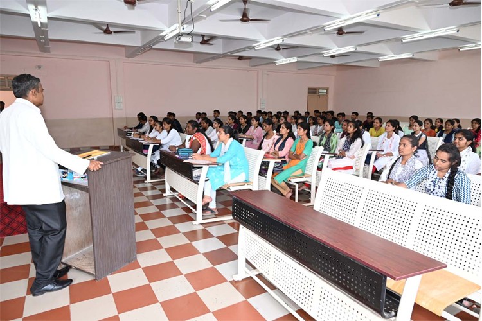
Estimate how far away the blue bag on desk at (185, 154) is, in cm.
418.4
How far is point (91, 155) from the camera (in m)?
2.631
